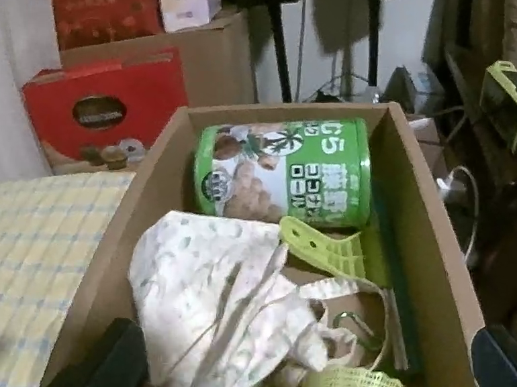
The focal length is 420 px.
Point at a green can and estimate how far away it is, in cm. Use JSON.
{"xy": [285, 176], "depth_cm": 33.4}
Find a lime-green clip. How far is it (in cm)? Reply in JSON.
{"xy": [325, 247], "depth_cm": 36.3}
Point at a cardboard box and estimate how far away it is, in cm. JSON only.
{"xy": [453, 297], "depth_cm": 22.0}
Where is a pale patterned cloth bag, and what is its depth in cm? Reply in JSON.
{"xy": [211, 297], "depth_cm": 25.8}
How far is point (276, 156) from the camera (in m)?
0.335
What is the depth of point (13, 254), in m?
0.377
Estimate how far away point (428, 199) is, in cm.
29.0
